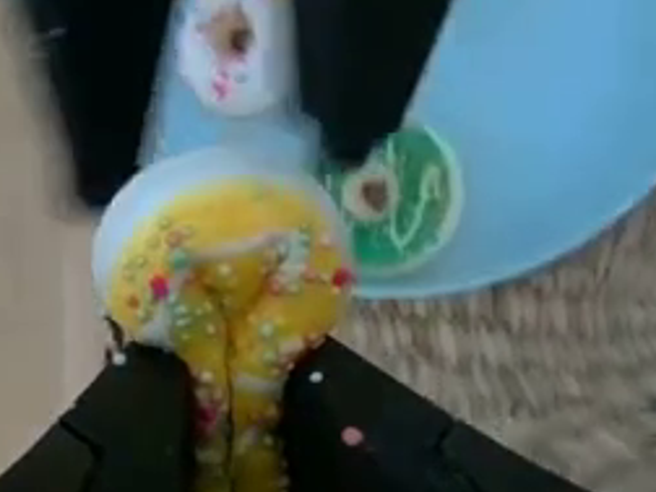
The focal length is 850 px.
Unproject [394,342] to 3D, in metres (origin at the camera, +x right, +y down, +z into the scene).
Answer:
(0.018, 0.029, 0.266)

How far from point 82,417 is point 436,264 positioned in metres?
0.18

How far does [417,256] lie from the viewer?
248mm

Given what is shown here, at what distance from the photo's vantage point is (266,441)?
3.66 inches

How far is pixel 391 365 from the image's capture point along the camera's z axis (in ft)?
0.87

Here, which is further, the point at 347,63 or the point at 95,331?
the point at 95,331

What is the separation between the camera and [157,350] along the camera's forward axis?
9.2cm

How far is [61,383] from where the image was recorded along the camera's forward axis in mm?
290

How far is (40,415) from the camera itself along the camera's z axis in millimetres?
290

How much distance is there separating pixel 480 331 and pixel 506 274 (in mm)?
27

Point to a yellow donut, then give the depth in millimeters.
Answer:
(227, 282), 93 millimeters

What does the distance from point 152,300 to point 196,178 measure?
0.01m

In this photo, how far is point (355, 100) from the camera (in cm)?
10.5

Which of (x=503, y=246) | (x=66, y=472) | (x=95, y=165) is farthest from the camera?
(x=503, y=246)

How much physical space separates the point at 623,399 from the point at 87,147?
17.3 centimetres

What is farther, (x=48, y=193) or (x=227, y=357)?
(x=48, y=193)

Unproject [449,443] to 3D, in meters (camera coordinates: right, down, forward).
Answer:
(0.009, 0.016, 0.074)

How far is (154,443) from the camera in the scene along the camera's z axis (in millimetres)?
71
